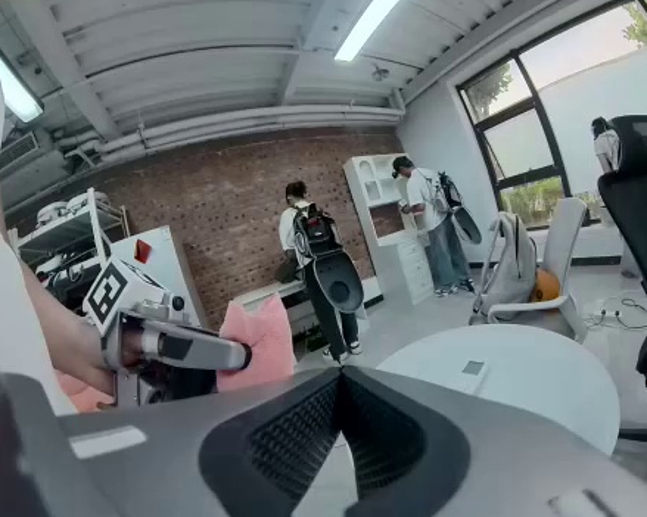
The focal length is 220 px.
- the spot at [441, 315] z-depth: 201.2 centimeters
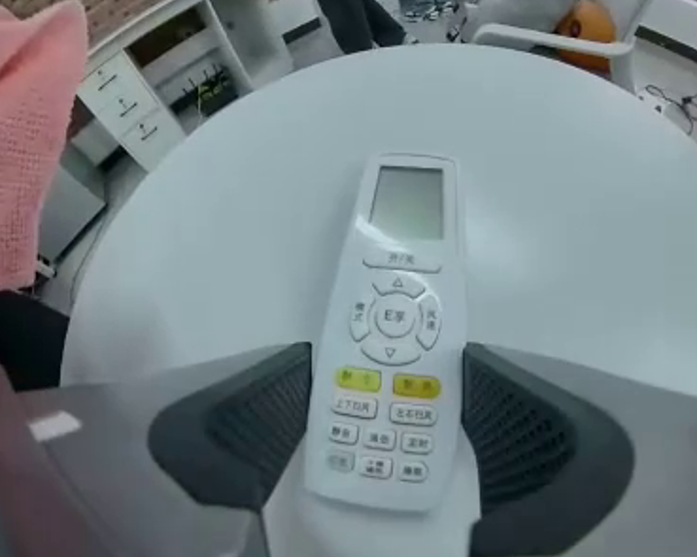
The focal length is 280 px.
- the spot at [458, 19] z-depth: 45.4 centimeters
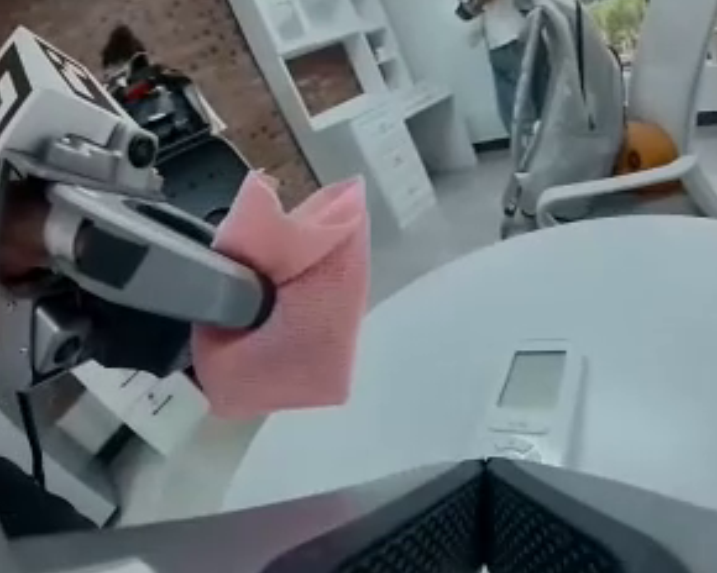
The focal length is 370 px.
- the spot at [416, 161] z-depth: 240.0 centimeters
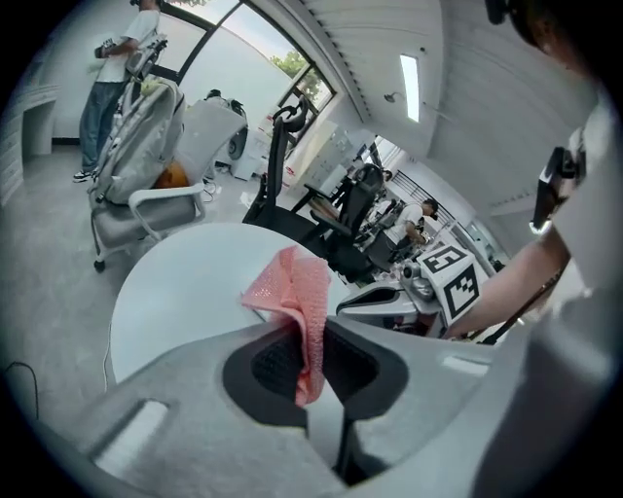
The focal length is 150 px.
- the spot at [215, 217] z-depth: 134.8 centimeters
